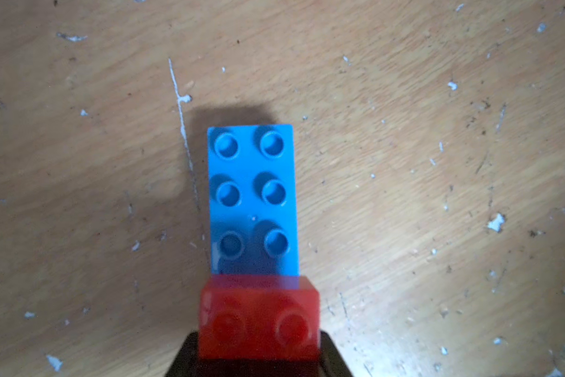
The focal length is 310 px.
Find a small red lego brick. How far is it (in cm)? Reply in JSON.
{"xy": [257, 321], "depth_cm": 8.0}
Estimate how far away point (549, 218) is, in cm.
13.2
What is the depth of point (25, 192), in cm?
13.0
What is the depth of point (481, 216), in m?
0.132
